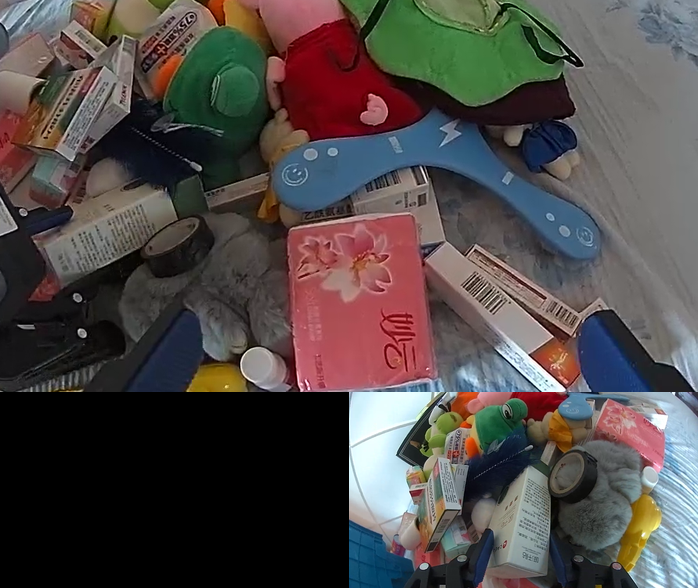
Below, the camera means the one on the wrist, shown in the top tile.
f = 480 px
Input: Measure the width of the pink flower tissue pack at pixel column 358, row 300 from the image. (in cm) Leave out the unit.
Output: 9.0
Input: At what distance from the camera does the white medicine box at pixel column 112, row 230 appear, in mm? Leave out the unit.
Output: 317
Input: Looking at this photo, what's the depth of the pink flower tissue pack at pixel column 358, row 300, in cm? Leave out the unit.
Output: 30.4
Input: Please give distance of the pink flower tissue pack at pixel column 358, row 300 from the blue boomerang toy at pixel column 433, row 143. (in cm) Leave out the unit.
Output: 14.1
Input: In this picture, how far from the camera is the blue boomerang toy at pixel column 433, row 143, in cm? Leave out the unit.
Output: 37.9
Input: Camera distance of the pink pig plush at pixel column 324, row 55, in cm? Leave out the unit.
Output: 38.0
